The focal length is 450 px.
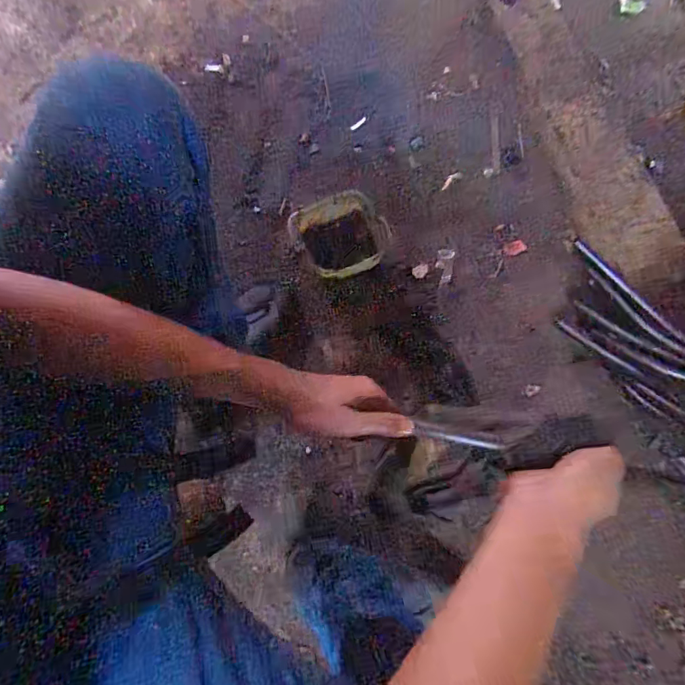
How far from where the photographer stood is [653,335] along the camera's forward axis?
69.9 centimetres

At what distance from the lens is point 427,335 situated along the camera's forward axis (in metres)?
0.804

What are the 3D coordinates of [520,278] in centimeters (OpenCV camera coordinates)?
(30.8, -11.3, 81.3)

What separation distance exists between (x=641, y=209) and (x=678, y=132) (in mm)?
287

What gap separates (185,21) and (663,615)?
4.728 ft

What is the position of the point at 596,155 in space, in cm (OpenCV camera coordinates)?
(46.5, -34.6, 86.7)

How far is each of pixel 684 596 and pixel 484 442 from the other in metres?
0.546

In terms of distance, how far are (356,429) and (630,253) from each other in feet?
2.155

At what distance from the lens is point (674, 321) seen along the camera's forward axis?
27.65 inches

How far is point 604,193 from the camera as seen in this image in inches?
33.16

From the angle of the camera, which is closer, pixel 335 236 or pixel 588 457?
pixel 588 457

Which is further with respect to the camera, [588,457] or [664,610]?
[664,610]

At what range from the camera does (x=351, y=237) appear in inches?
32.11

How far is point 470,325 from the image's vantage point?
80.5cm

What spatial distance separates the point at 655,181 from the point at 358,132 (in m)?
0.547

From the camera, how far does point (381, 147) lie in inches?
36.12

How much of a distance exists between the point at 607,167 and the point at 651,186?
80mm

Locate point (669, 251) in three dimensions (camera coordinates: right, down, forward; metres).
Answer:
(0.529, -0.150, 0.778)

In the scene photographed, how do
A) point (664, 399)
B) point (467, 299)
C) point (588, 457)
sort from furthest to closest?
point (467, 299)
point (664, 399)
point (588, 457)

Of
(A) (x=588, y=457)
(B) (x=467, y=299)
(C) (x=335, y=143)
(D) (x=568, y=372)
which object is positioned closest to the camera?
(A) (x=588, y=457)

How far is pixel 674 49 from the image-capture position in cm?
99.3

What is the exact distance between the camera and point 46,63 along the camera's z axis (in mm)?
978
